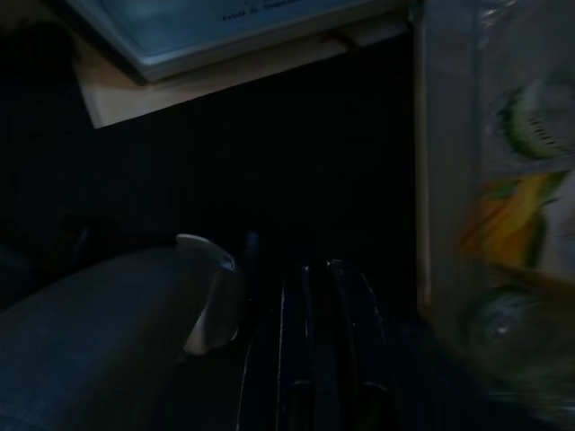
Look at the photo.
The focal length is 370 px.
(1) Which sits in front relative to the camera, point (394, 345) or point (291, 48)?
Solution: point (394, 345)
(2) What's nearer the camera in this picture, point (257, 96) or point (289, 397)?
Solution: point (289, 397)
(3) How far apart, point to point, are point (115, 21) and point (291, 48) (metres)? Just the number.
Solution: 0.300
